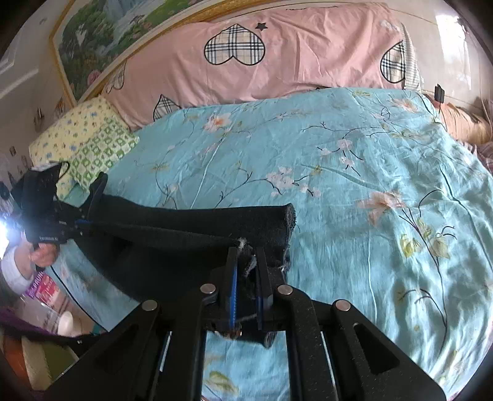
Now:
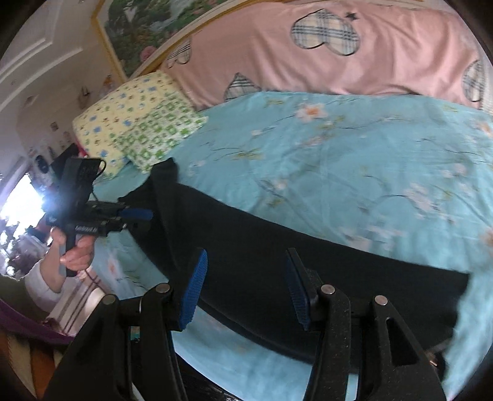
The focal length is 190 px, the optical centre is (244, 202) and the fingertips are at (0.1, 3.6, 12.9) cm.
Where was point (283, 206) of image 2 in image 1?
[170, 203]
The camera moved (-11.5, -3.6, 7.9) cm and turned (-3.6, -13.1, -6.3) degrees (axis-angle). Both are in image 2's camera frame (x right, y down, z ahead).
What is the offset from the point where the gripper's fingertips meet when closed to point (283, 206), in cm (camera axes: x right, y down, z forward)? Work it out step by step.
Same point in image 1: (170, 203)
Lens distortion: too large to triangulate
Estimated depth ~ 27.4 cm
Right of the camera ~ 5.8 cm
Down from the camera ~ 0.6 cm
From the fingertips = (right, down, depth) - fingertips = (5.8, 0.6, 27.4) - (0.1, 3.6, 12.9) = (5.7, -3.0, 14.5) cm
Would closing now pinch that exact spot? no
